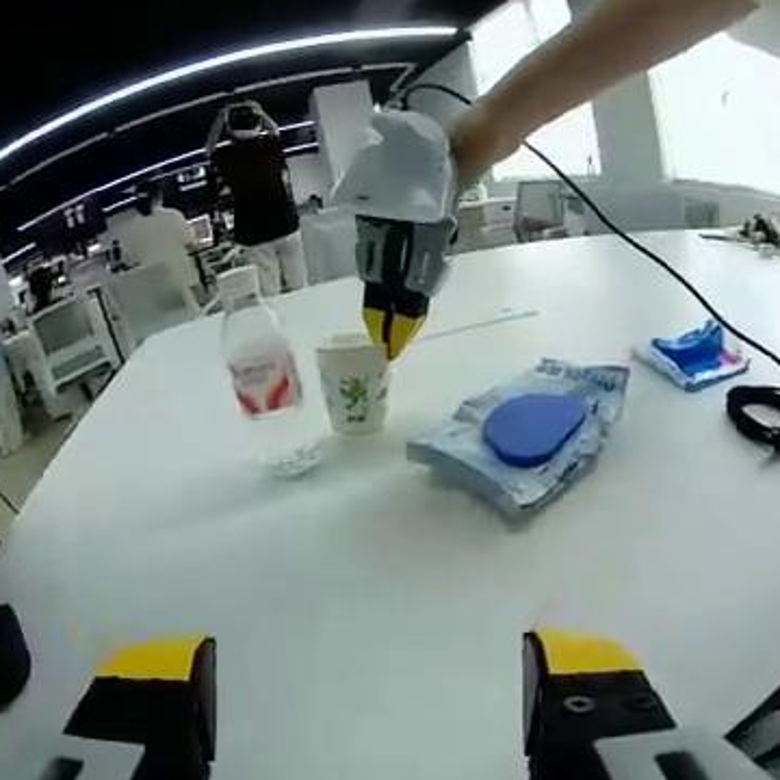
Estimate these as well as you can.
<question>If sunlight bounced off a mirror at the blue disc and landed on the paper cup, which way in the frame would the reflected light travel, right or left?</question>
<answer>left</answer>
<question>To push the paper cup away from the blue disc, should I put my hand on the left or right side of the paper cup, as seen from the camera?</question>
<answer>right</answer>
